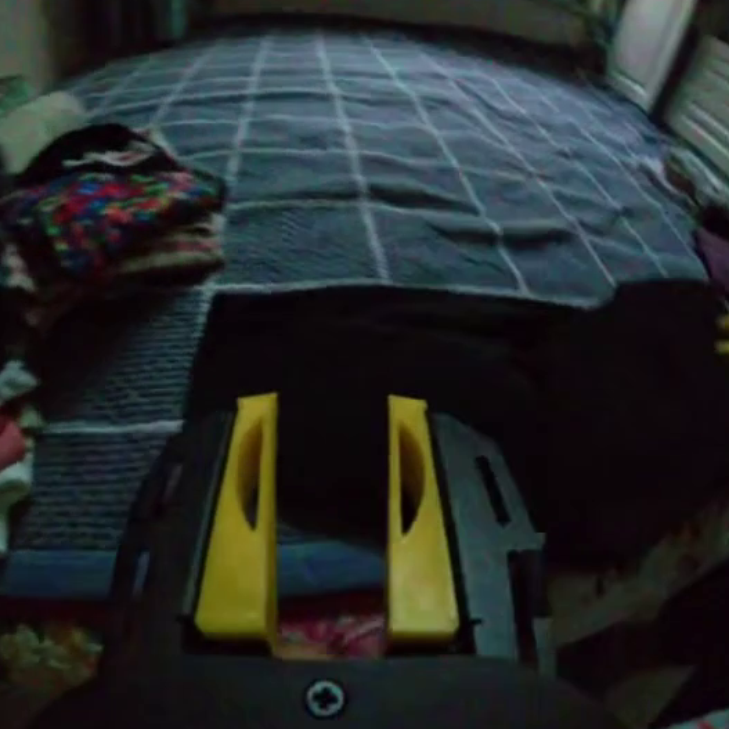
Prompt: Need the farther of pixel [112, 415] and pixel [275, 329] from the camera.
Response: It would be pixel [275, 329].

Prompt: how far away is pixel [57, 155] from pixel [305, 295]
Response: 41.4 cm or so.

Prompt: Pixel [305, 295]: more than 90 cm from the lens or not? (Y/N)
Response: N

Prompt: Camera-to-pixel [57, 155] range?
Response: Around 39.2 cm.

Prompt: Identify whichever of pixel [224, 256] and pixel [352, 114] lies farther from the camera.
Response: Pixel [352, 114], by depth.

Prompt: Quick one: depth of pixel [188, 240]?
Response: Its depth is about 43.5 cm.

